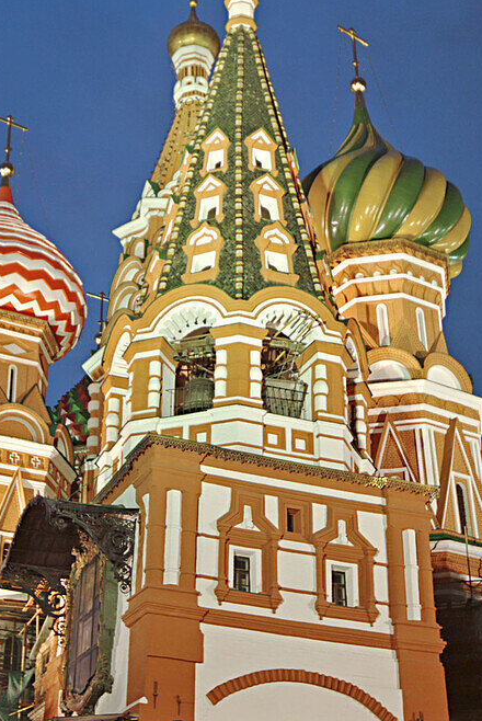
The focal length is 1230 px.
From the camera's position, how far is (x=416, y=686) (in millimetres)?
22646

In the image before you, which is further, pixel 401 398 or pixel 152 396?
pixel 401 398

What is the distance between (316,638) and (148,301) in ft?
27.4

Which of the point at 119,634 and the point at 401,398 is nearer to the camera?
the point at 119,634

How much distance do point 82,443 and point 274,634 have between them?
666 inches

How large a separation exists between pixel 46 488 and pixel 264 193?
453 inches

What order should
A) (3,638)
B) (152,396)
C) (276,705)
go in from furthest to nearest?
(3,638) > (152,396) > (276,705)

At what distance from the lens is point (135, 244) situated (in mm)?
33915

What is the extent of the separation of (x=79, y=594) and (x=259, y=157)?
10.8 meters

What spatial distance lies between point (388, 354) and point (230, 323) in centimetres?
818

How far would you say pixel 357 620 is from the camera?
22.7 metres

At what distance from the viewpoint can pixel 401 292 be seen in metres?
33.5

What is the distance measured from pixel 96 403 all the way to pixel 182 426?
24.8 feet

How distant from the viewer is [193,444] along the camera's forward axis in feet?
73.9

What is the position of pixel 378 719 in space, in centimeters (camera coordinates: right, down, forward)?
(244, 639, 2213)

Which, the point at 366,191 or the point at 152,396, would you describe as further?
the point at 366,191

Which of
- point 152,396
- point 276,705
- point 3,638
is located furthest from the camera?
point 3,638

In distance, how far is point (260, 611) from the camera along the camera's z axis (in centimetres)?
2198

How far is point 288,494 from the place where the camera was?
76.6 ft

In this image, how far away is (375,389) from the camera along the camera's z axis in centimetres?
3191

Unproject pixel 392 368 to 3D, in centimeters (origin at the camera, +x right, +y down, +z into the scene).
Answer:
(396, 21, 3227)

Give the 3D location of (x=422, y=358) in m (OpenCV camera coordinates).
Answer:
(4.77, -0.05, 32.55)

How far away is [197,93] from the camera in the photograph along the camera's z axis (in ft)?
123
